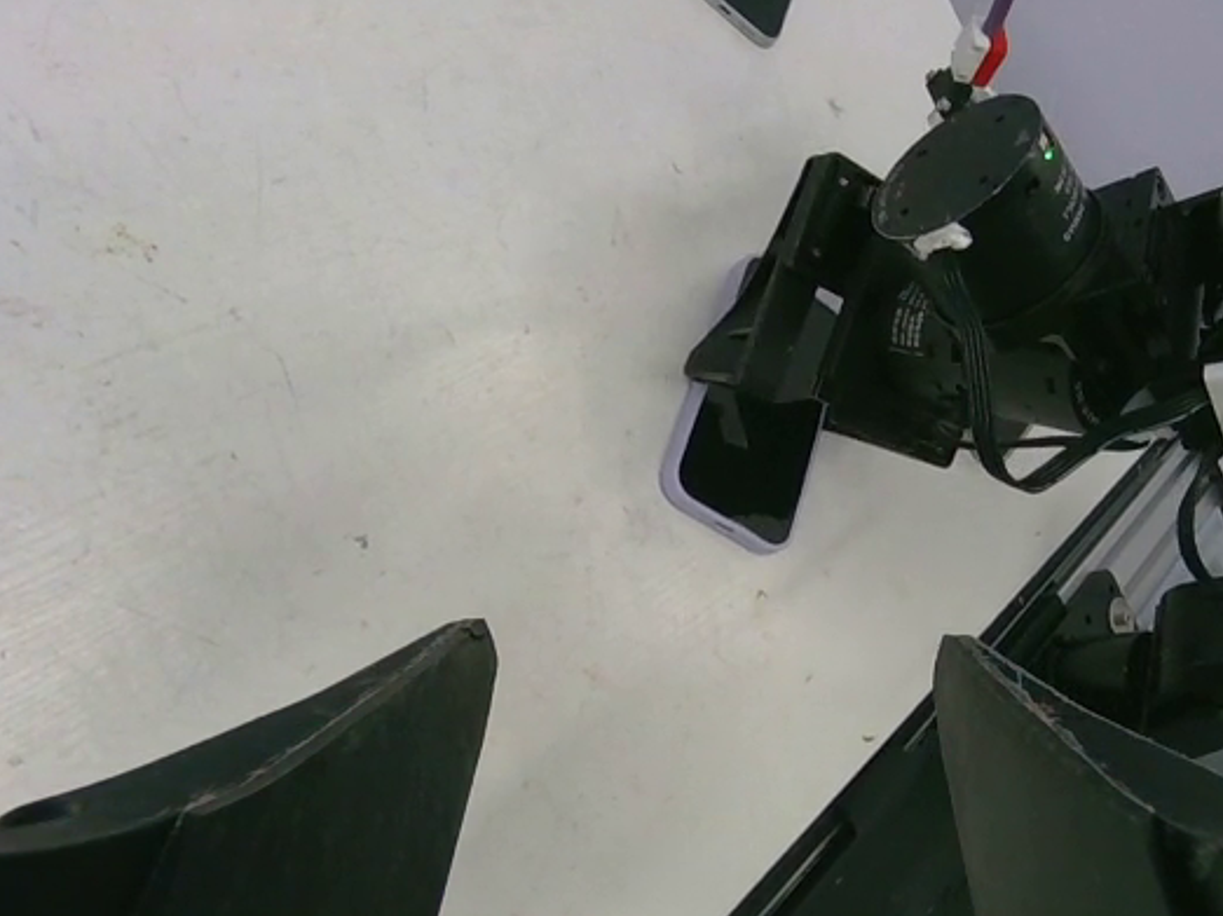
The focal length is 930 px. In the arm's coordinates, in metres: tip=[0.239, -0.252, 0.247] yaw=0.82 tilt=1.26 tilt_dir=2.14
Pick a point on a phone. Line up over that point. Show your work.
Phone: pixel (736, 462)
Going straight down, the gripper lands at: (333, 737)
Offset right in the picture ≈ 0.163 m
Offset up in the picture ≈ 0.140 m
Picture right, in the arm's axes = (cos(yaw), sin(yaw)) = (cos(0.82), sin(0.82)) = (0.682, 0.731)
Picture up, in the arm's axes = (-sin(yaw), cos(yaw)) = (-0.731, 0.682)
Move = offset right * picture right + offset up * picture up = 0.163 * (0.682, 0.731) + 0.140 * (-0.731, 0.682) = (0.009, 0.215) m
New position = tip + move = (0.239, -0.252) + (0.009, 0.215) = (0.248, -0.037) m
Length of the move = sqrt(0.009^2 + 0.215^2) = 0.215 m
Lined up already (within 0.02 m)? 0.215 >= 0.02, so no
